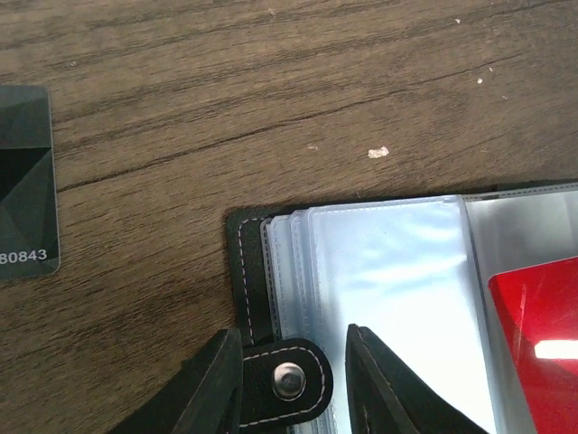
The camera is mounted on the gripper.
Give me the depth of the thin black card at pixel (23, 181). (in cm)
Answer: About 9.6 cm.
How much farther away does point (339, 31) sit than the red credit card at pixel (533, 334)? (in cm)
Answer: About 3.0 cm.
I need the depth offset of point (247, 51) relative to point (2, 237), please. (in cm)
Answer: About 2.7 cm.
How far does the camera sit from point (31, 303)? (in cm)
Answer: About 9.3 cm.
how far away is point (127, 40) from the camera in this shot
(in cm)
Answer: About 10.9 cm.
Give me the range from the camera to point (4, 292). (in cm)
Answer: About 9.2 cm.
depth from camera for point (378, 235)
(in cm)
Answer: About 11.0 cm.
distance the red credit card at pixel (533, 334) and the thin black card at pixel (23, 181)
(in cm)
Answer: About 15.1 cm.
